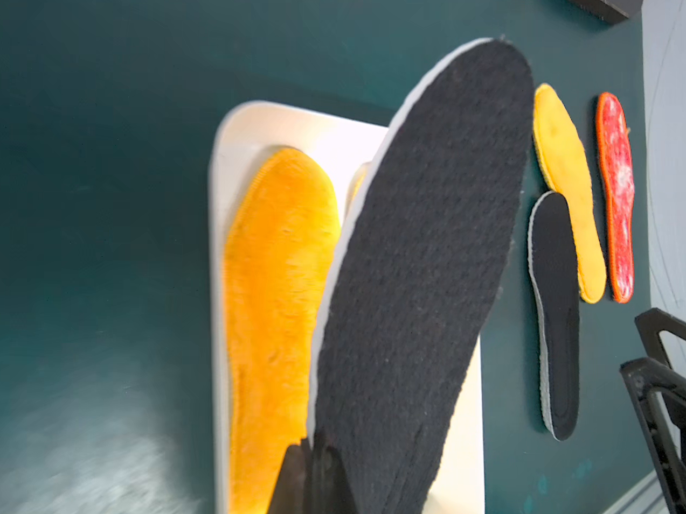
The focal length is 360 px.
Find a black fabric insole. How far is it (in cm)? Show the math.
Pixel: (552, 243)
Edge pixels: (547, 192), (565, 439)
Size in pixels = √((565 − 547)² + (439 − 192)²) = 248 px
Real size ≈ 23.6 cm
Depth = focal length × real size ÷ size in pixels = 360 × 23.6 ÷ 248 = 34.3 cm
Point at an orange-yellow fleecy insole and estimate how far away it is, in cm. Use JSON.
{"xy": [282, 237], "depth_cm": 21.0}
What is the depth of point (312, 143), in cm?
22.3
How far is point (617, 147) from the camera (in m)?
0.435
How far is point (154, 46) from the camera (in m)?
0.184
